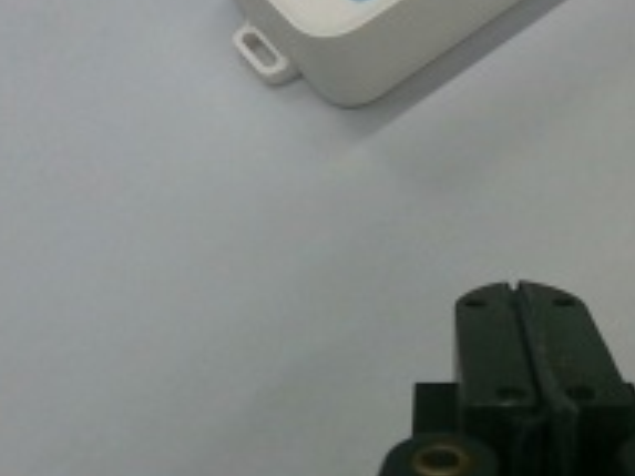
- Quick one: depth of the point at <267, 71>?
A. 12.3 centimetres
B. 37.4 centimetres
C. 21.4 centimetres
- C
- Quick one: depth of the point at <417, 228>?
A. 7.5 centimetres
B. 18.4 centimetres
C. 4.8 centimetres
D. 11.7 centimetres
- B
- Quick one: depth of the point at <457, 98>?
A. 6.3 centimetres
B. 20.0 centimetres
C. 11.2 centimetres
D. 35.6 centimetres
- B
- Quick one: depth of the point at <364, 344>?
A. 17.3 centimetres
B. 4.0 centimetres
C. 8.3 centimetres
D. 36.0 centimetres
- A
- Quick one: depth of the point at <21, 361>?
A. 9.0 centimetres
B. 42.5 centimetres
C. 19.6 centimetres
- C
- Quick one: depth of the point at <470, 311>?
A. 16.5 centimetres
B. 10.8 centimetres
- B
